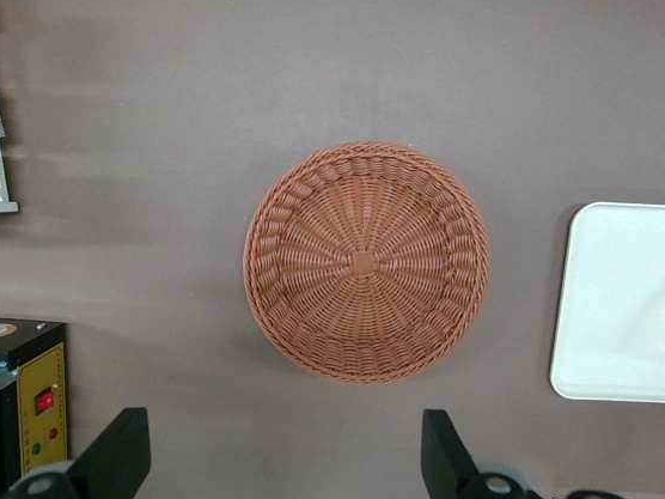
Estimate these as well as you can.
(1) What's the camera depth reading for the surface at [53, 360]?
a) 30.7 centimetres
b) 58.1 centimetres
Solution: b
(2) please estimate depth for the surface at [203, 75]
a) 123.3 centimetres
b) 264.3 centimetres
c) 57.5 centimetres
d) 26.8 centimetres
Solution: c
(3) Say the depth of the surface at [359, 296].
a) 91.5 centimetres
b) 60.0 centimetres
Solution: b
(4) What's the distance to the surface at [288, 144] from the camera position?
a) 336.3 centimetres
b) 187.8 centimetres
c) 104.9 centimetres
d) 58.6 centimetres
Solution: d
